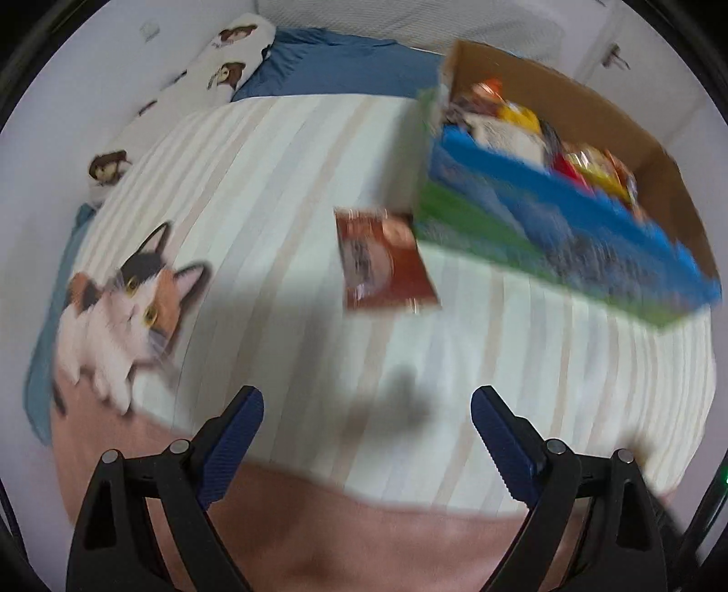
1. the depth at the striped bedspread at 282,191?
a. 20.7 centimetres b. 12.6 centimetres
a. 20.7 centimetres
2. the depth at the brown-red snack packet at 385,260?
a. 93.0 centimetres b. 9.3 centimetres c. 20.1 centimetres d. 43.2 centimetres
c. 20.1 centimetres
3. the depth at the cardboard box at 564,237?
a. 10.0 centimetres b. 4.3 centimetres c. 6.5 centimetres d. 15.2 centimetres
d. 15.2 centimetres
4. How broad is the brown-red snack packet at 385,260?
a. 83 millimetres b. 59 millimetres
b. 59 millimetres
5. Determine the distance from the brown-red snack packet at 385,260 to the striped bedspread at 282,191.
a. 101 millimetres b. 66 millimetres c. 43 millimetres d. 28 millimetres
a. 101 millimetres
